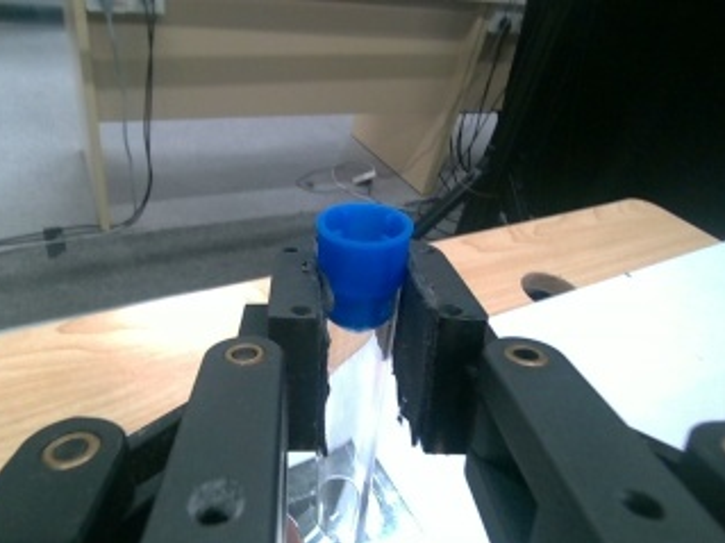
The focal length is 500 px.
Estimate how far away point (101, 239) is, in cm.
146.6
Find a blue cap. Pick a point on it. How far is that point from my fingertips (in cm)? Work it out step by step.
Where the fingertips would meet: at (347, 281), depth: about 11.2 cm
Blue cap: at (362, 228), depth: about 10.6 cm
Forward = object depth - fingertip depth = 10.6 - 11.2 = -0.6 cm
Right of the fingertips: about 0.3 cm
Down from the fingertips: about -1.1 cm
Distance = sqrt(forward^2 + right^2 + down^2) = sqrt((-0.6)^2 + 0.3^2 + (-1.1)^2) = 1.3 cm
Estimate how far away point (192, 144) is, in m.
2.03
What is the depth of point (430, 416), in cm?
8.3
